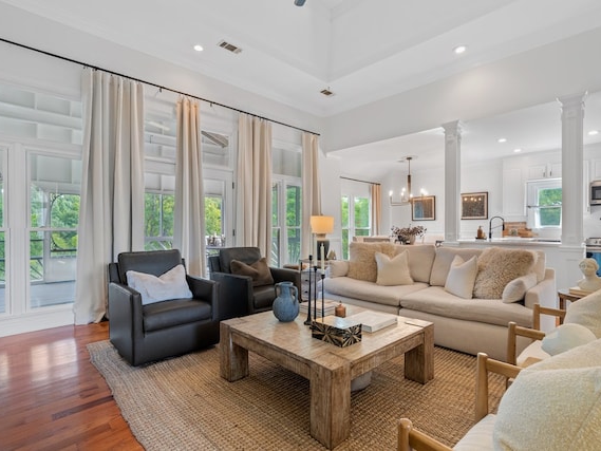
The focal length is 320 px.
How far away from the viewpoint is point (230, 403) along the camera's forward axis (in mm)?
2065

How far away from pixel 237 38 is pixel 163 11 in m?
0.87

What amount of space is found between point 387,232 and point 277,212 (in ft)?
15.1

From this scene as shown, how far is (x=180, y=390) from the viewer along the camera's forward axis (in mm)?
2245

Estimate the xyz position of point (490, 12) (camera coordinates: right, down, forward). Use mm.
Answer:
(2092, -2344, 3421)

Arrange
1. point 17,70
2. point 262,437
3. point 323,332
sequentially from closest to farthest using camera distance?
point 262,437, point 323,332, point 17,70

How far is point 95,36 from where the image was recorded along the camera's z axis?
150 inches

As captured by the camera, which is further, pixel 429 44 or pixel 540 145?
pixel 540 145

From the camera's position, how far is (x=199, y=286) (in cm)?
318

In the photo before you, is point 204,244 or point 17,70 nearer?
point 17,70

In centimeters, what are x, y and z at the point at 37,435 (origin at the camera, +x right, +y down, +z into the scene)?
(-146, 117, 180)

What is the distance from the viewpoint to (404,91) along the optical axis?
518cm

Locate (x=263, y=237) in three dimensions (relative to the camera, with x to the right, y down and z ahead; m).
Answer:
(-0.62, 0.20, 5.34)

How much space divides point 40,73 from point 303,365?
4.11m

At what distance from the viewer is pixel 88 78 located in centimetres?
369

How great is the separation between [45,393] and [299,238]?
4.43m

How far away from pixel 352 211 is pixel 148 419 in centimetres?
734

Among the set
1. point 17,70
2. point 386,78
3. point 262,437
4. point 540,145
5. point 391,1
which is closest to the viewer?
point 262,437

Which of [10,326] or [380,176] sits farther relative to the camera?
[380,176]

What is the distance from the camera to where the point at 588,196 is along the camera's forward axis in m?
5.91

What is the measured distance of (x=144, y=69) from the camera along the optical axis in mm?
4179

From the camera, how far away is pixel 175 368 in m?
2.60

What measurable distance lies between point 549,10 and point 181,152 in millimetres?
4721
